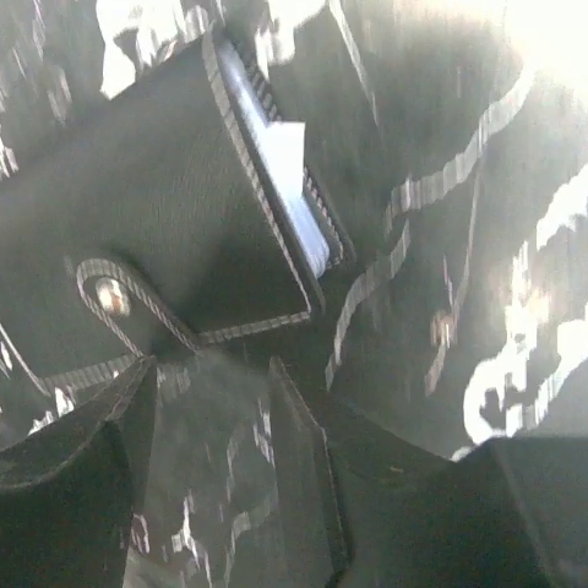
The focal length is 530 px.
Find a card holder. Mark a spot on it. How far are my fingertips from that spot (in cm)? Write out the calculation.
Where the fingertips would meet: pixel (212, 367), depth ≈ 14.9 cm
Card holder: pixel (154, 241), depth ≈ 13.8 cm
Forward = object depth − fingertip depth = 13.8 − 14.9 = -1.1 cm
Right of the fingertips ≈ -1.5 cm
Down from the fingertips ≈ -3.4 cm
Total distance = √(forward² + right² + down²) = √((-1.1)² + (-1.5)² + (-3.4)²) = 3.9 cm
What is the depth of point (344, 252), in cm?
15.1
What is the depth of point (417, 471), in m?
0.07
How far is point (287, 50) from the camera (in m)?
0.14
